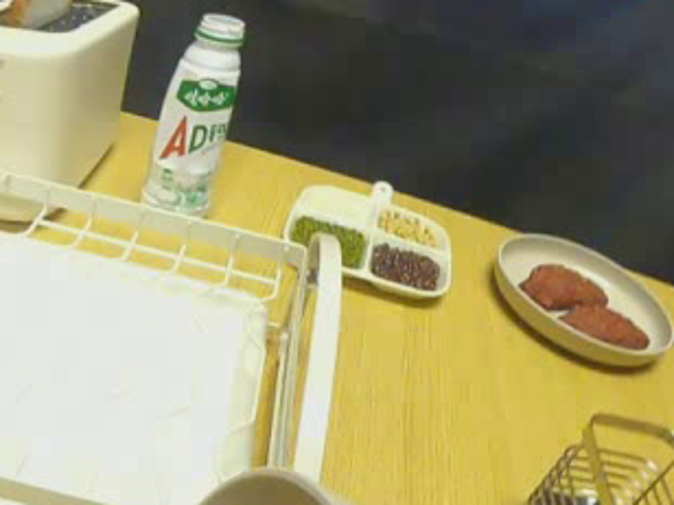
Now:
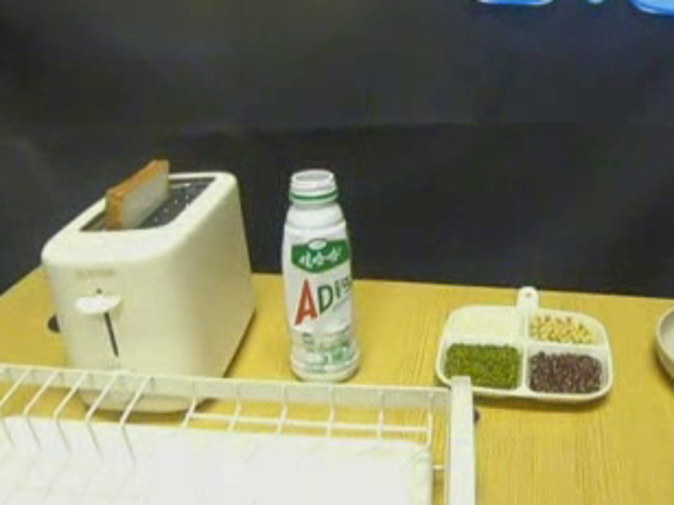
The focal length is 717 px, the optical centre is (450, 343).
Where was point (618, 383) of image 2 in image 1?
[453, 289]
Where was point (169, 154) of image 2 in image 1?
out of view
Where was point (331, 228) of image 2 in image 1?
[226, 73]
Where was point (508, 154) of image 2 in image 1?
[396, 62]
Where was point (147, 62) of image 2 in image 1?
out of view
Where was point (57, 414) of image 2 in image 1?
out of view
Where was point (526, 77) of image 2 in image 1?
out of view
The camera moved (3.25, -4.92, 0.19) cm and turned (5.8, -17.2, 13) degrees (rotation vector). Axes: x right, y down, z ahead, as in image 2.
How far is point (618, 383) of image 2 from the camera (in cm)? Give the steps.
Match in image 1: (453, 289)
Lens distortion: too large to triangulate
Estimated depth ≈ 59.9 cm
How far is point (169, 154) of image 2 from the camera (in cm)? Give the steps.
Match in image 1: out of view, so can't triangulate
Estimated depth ≈ 81.5 cm
